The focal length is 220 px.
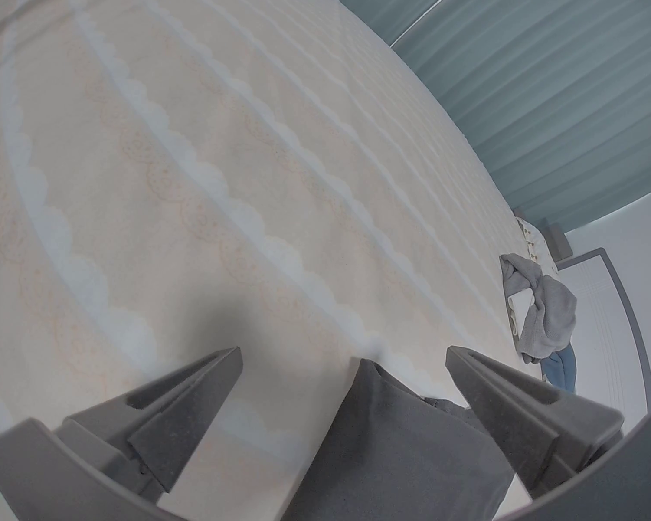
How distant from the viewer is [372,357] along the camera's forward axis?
0.136 metres

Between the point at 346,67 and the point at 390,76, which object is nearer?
the point at 346,67

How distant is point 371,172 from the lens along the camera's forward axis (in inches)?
8.02

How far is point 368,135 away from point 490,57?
1.304 meters

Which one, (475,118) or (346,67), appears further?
(475,118)

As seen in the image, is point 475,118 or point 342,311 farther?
point 475,118

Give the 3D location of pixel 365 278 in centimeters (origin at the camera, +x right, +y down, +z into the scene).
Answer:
(2.8, 1.3, 15.4)

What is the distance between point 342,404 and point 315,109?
23.7cm

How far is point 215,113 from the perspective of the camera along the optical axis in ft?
0.405

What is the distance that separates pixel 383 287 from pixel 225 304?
108 millimetres

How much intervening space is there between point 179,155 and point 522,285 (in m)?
0.553

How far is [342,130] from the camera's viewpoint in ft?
0.658

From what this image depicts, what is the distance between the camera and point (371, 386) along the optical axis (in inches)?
4.68

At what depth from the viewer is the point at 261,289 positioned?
0.110 metres

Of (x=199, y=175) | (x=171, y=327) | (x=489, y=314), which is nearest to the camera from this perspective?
(x=171, y=327)

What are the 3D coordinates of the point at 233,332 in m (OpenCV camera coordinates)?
(-0.042, 0.033, 0.097)

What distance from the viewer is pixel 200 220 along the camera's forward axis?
0.102 metres

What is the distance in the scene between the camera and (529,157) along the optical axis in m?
0.942

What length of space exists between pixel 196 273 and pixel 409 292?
0.154m

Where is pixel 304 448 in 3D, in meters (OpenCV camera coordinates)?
(-0.012, 0.094, 0.094)

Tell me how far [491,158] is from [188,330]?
5.247ft

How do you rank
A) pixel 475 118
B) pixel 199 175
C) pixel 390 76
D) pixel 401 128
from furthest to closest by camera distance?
pixel 475 118 → pixel 390 76 → pixel 401 128 → pixel 199 175

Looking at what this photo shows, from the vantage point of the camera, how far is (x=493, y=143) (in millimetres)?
1013
